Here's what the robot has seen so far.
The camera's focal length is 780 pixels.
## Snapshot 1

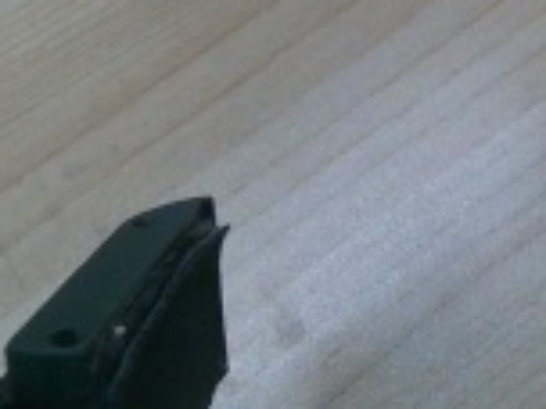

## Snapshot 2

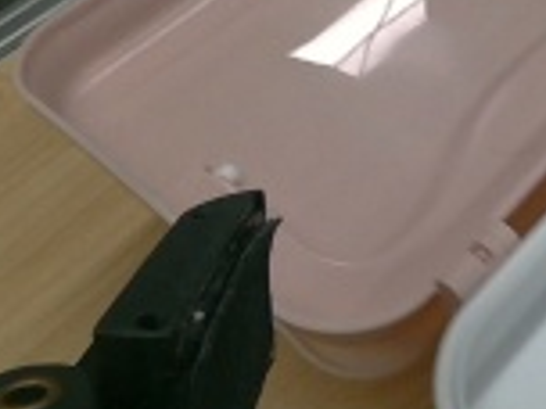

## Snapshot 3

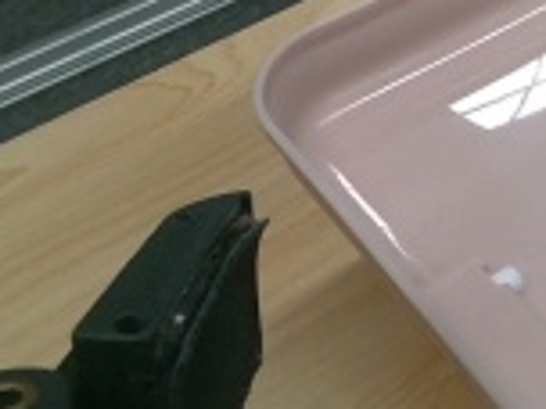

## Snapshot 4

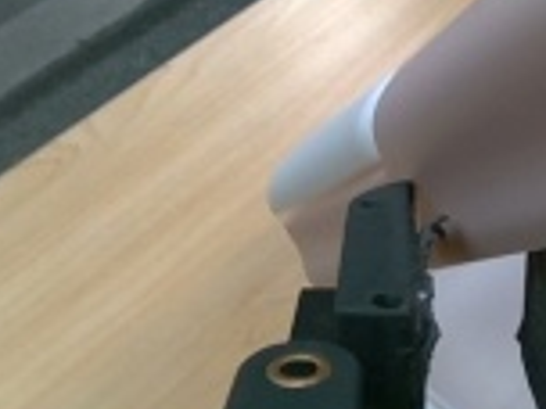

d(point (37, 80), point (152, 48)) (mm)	213
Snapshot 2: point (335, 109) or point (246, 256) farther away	point (335, 109)
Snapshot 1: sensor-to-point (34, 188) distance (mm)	172
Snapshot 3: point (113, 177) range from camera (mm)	308
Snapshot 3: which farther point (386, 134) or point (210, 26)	point (210, 26)
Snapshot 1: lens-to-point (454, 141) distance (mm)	155
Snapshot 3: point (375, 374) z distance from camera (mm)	249
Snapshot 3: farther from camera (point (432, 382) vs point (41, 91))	point (41, 91)
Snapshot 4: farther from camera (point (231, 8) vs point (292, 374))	point (231, 8)
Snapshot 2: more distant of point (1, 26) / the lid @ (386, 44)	point (1, 26)
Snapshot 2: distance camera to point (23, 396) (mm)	71
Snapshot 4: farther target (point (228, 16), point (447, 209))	point (228, 16)
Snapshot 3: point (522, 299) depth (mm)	156
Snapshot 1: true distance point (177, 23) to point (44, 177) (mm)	43
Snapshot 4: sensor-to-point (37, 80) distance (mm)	1484
